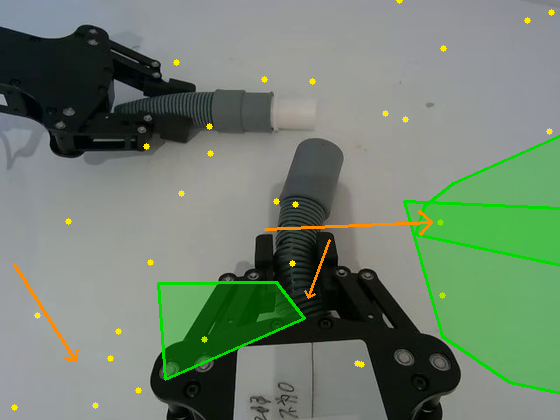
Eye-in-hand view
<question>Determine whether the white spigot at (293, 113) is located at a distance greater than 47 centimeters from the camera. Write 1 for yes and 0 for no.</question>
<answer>0</answer>
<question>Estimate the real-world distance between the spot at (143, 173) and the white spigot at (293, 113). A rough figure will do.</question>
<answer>10 centimeters</answer>
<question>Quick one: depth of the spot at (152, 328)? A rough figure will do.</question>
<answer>16 centimeters</answer>
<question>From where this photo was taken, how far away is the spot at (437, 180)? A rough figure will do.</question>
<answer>18 centimeters</answer>
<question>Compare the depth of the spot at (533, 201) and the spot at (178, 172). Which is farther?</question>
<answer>the spot at (178, 172)</answer>
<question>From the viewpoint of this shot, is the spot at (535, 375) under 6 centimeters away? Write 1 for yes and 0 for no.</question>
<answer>0</answer>
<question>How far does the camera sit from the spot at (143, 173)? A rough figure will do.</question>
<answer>20 centimeters</answer>
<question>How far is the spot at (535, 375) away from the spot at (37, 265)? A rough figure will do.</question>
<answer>24 centimeters</answer>
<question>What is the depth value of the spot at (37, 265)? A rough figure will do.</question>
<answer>18 centimeters</answer>
